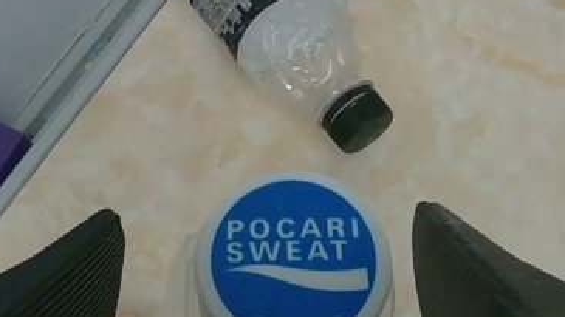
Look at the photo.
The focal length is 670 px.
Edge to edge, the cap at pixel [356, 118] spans 2.9 cm.
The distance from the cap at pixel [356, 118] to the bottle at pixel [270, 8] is 6.5 cm.
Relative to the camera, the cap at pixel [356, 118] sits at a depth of 30.6 cm.
